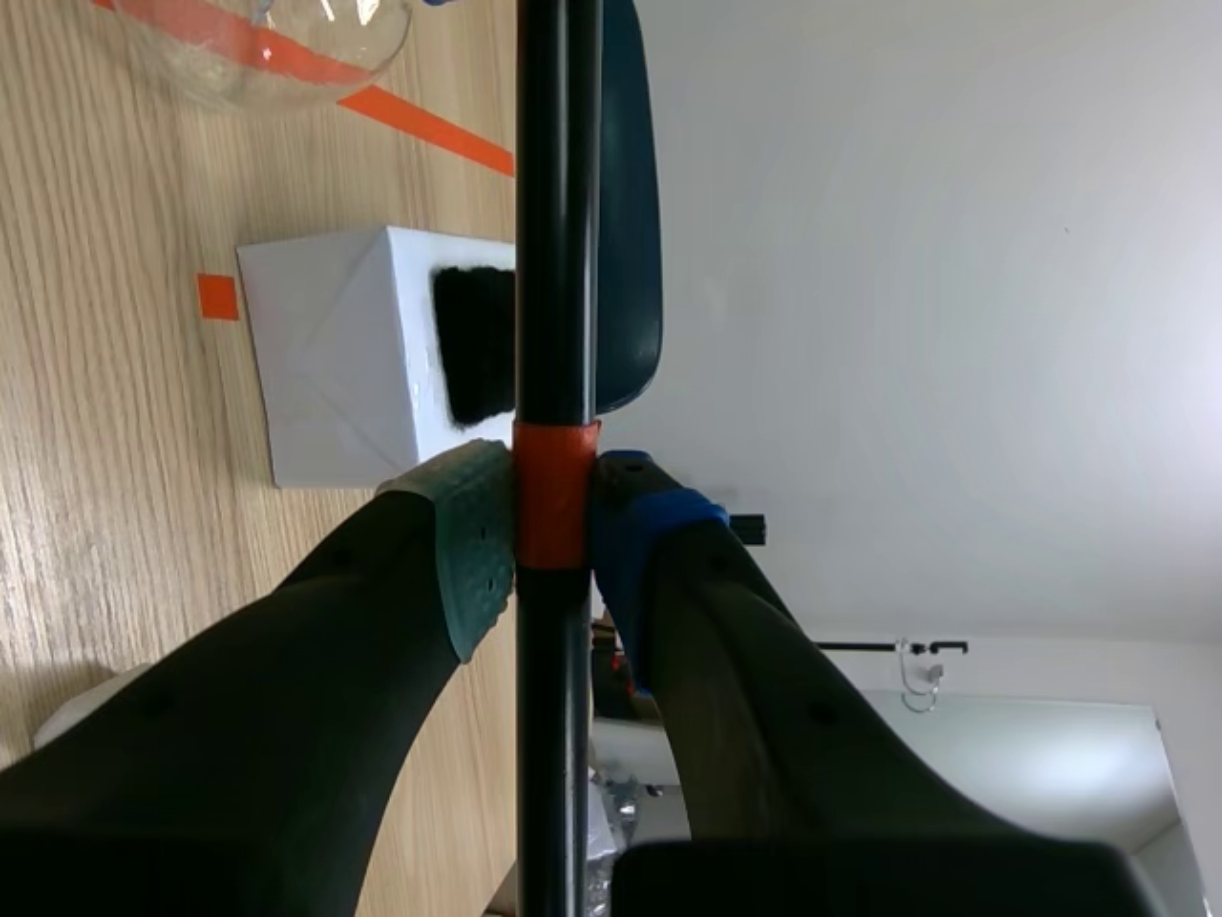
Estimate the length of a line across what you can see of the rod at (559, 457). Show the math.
True size: about 1.3 cm
Edge pixels: (512, 457), (592, 458)
Apparent size = sqrt((592 - 512)^2 + (458 - 457)^2) = 80 px
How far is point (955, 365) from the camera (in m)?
1.580
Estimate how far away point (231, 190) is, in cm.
32.9
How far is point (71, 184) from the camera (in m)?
0.260
